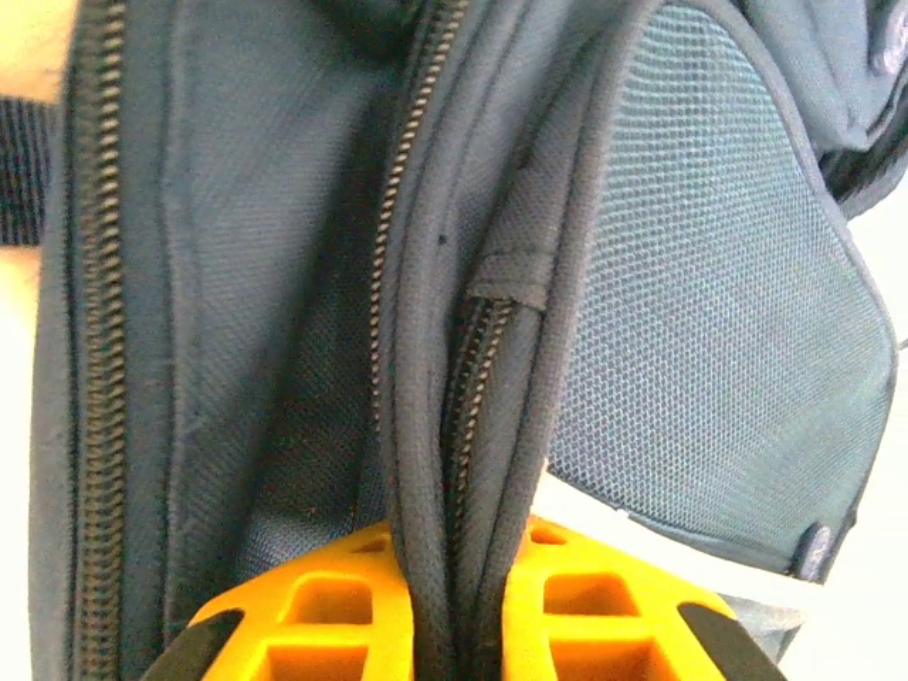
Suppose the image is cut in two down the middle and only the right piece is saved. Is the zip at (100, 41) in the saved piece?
no
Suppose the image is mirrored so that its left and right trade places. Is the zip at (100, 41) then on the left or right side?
right
